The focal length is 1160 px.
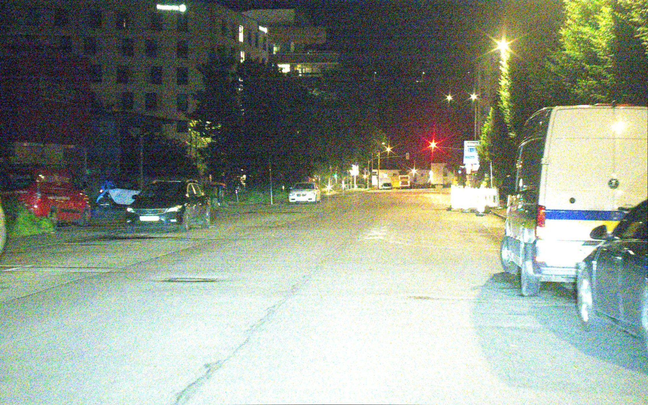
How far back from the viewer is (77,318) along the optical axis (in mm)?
12700

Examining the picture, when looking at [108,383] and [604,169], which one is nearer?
[108,383]

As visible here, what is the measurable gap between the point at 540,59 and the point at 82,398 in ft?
121

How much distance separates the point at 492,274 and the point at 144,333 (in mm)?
8958

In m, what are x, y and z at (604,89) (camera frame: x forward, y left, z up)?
(31.27, -7.64, 2.92)

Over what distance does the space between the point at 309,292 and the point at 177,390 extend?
741cm

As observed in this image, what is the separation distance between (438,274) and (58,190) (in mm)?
19606

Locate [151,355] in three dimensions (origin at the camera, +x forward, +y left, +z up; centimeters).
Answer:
(1015, 149, -137)

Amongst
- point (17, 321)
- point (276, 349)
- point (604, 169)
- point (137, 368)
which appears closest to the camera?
point (137, 368)

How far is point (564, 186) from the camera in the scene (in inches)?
571

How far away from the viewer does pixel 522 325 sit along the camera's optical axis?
41.3 ft

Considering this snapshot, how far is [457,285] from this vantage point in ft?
56.8

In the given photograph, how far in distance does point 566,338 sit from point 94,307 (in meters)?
5.55

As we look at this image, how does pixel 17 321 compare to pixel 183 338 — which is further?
pixel 17 321

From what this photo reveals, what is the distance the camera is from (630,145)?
1439cm

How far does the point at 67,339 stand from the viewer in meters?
11.0

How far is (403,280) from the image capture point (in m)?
17.9

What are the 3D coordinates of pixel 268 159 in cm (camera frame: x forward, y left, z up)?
(7687, 357, 255)

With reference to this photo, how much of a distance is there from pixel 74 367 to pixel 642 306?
4.85 m

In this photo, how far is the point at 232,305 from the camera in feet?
45.9

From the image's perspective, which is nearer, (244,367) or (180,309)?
(244,367)

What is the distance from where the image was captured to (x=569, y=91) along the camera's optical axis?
3724 centimetres

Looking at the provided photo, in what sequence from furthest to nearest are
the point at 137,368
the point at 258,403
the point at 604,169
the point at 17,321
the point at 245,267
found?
the point at 245,267 → the point at 604,169 → the point at 17,321 → the point at 137,368 → the point at 258,403
